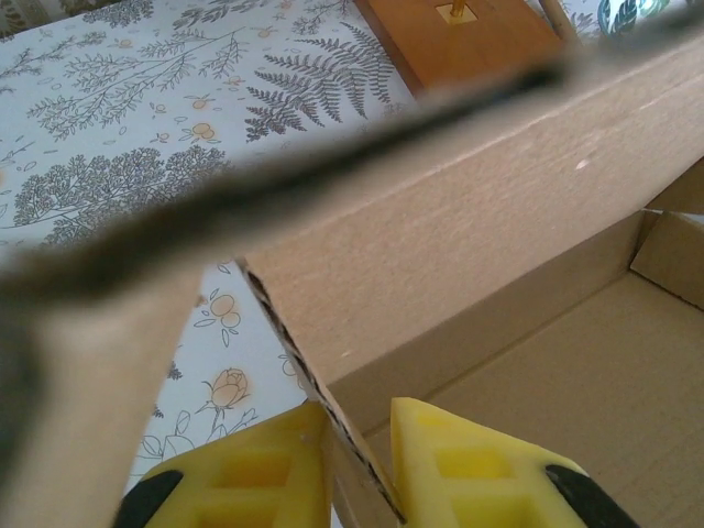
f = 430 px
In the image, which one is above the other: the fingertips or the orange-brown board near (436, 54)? The orange-brown board near (436, 54)
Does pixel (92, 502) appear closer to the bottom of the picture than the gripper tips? Yes
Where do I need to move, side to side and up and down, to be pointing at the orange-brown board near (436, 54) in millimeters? 55 millimeters right, 74 millimeters up
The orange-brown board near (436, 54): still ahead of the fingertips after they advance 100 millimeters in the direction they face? Yes
